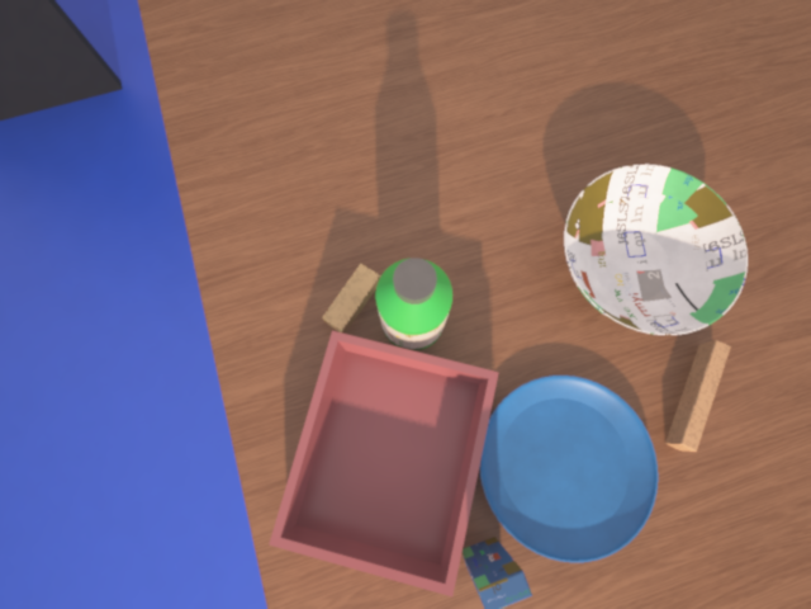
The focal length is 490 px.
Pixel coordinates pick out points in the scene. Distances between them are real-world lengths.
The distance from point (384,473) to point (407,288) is 18.0 cm.
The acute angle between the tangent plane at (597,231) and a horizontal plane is 39 deg.
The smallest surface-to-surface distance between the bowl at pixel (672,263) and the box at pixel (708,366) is 2.6 cm.
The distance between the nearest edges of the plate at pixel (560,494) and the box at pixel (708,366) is 1.8 cm.
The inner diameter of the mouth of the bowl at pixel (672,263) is 15.5 cm.
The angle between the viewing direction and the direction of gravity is 14 deg.
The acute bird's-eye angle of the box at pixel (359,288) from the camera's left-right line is 57 deg.
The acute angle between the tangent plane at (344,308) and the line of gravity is 90 deg.
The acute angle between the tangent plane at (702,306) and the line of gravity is 39 deg.
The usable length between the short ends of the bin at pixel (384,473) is 15.2 cm.
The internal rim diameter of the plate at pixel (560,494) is 14.8 cm.
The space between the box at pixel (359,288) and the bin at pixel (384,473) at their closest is 0.8 cm.
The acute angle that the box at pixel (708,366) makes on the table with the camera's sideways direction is 64 deg.
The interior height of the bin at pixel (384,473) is 5.2 cm.
